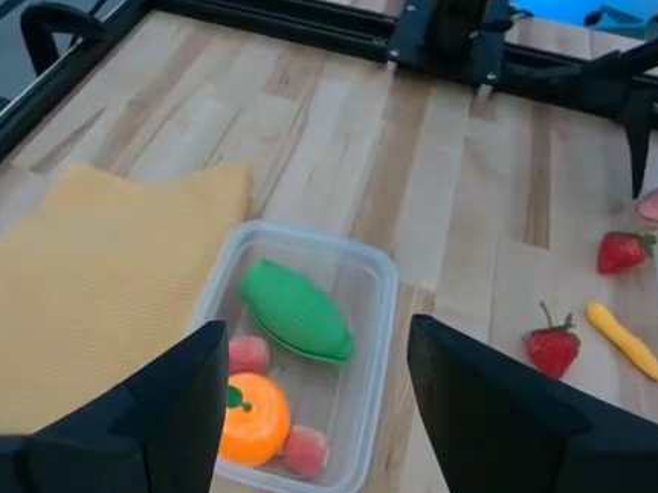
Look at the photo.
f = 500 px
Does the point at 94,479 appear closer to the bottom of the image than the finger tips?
yes

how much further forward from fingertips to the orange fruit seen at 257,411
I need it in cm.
13.9 cm

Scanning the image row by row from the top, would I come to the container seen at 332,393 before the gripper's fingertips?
no

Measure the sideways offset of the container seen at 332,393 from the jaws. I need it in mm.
32 mm to the right

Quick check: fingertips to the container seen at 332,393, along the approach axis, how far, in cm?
19.1 cm

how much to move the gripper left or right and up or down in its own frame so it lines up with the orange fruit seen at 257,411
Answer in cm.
1.8 cm to the left, 12.6 cm down

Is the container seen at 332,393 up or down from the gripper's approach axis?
down

